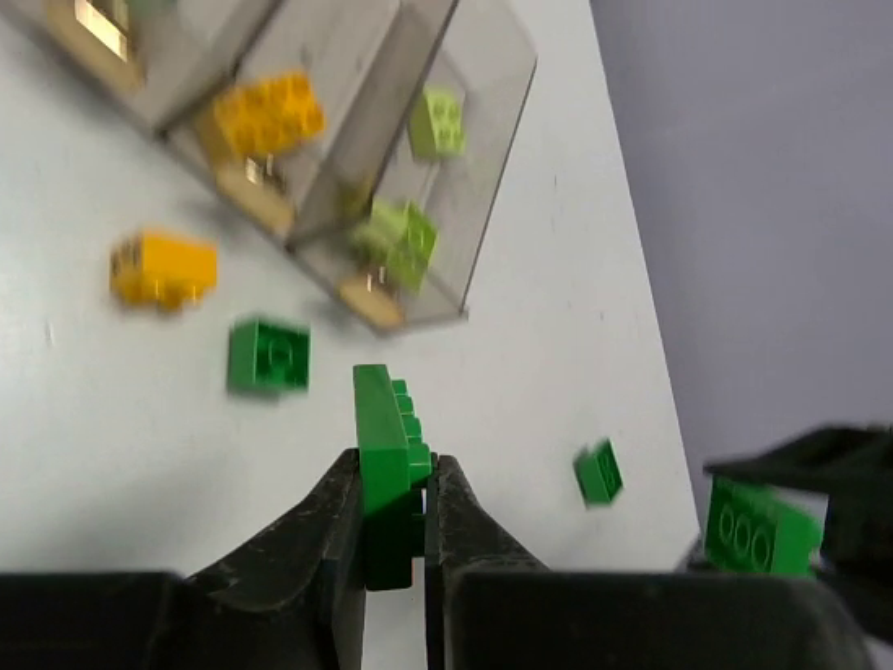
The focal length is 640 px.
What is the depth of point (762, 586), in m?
0.033
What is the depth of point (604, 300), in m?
0.612
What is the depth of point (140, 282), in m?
0.250
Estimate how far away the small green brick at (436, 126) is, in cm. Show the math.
True span: about 4.6 cm
Edges: (436, 88), (436, 160)
Span in pixels = 160 - 88 = 72 px
Depth = focal length * true span / span in pixels = 640 * 4.6 / 72 = 40.9 cm
